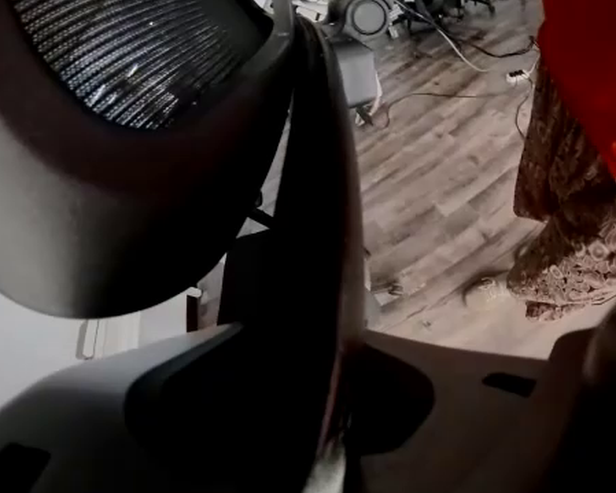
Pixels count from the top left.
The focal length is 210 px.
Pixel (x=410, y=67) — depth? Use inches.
54.0 in
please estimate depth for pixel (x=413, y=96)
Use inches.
50.0 in
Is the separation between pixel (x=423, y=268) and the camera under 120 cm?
yes
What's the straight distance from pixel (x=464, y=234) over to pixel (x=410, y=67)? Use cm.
156.3 cm
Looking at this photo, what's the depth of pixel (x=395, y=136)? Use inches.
49.1 in
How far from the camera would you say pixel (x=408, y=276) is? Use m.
0.958 m
